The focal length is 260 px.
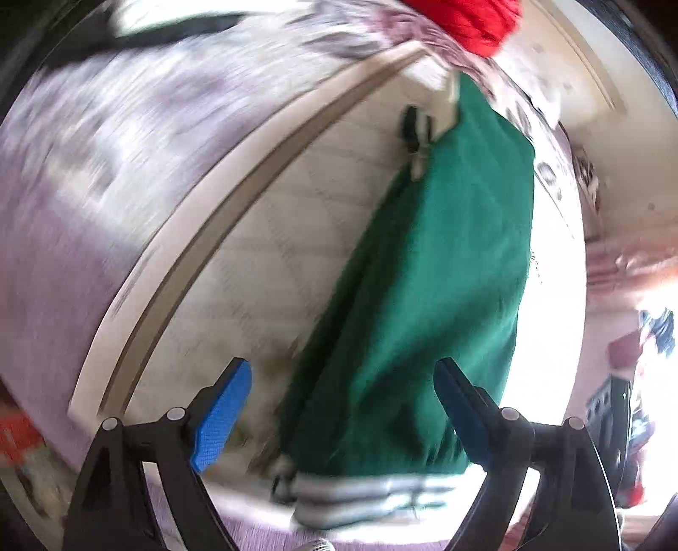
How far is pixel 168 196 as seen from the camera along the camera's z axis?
0.183 metres

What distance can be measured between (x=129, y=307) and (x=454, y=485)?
0.925ft

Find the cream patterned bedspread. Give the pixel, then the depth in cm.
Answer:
(271, 237), 21.4 cm

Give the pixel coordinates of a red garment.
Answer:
[466,16]

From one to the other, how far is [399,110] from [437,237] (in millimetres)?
250

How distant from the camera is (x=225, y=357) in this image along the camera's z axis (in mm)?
187

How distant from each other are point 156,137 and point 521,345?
57.8 cm

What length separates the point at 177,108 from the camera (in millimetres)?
190

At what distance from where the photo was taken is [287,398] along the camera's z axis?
0.197 metres

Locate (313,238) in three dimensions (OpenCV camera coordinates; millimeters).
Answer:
(-24, -43, 229)

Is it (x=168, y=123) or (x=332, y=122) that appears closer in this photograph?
(x=168, y=123)

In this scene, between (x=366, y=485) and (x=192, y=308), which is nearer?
(x=366, y=485)

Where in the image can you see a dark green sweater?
[440,288]

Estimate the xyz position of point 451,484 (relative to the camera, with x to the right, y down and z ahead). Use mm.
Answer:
(77, 138, 130)

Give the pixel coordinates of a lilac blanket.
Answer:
(63,254)

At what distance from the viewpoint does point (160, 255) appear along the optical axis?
176 mm

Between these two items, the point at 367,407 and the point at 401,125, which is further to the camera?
the point at 401,125

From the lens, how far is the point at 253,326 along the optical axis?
200 millimetres

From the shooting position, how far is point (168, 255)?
179mm

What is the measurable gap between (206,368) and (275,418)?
71mm

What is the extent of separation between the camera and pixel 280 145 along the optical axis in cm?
22.8
